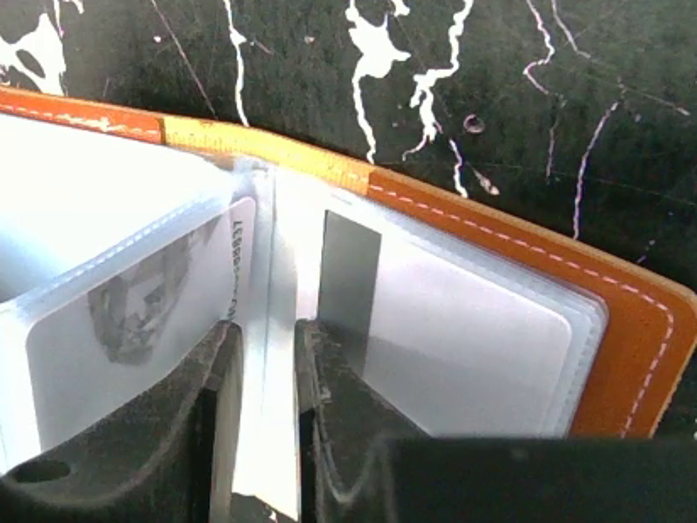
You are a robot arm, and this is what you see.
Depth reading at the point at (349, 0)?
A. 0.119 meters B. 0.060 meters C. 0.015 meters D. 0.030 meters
A.
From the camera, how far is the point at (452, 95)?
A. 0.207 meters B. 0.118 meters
B.
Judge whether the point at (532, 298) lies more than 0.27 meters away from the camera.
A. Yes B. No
B.
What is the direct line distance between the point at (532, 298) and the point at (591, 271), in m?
0.010 meters
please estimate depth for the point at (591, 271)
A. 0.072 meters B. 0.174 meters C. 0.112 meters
C.
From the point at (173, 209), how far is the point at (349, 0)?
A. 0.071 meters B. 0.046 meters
B.
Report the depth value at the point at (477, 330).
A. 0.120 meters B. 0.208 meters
A.
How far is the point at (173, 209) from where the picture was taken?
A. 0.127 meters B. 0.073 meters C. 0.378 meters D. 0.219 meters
A.
